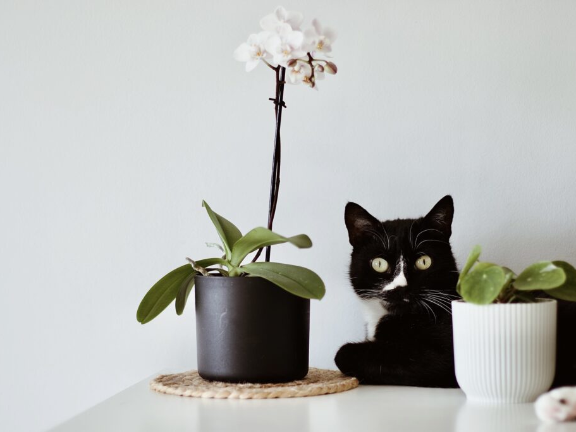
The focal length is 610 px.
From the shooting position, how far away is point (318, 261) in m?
1.29

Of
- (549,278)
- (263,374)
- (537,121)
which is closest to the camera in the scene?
(549,278)

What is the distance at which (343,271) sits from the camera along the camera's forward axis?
127cm

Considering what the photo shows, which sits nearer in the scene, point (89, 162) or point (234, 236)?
point (234, 236)

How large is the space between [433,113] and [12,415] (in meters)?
1.10

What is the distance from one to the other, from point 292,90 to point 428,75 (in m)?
0.29

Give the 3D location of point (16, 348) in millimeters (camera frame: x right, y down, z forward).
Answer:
(-587, 285, 1319)

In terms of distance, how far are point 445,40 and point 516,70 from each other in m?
0.16

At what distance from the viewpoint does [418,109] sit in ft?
4.20

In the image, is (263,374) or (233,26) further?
(233,26)

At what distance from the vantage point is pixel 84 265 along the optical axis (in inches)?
51.9

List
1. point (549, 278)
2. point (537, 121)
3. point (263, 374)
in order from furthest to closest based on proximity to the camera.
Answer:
point (537, 121)
point (263, 374)
point (549, 278)

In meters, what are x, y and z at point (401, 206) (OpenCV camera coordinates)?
(0.24, -0.02, 1.28)

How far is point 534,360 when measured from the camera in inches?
32.6

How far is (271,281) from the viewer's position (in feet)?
3.15

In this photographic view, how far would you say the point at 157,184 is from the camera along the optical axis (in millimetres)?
1321

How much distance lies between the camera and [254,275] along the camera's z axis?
97 cm

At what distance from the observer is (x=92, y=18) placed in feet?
4.42

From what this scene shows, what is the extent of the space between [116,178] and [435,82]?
71cm

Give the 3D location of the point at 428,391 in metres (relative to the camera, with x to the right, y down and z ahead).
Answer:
(0.22, 0.28, 0.97)

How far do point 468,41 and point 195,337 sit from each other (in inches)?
33.3

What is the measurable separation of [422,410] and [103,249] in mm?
781

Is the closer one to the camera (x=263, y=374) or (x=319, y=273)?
(x=263, y=374)
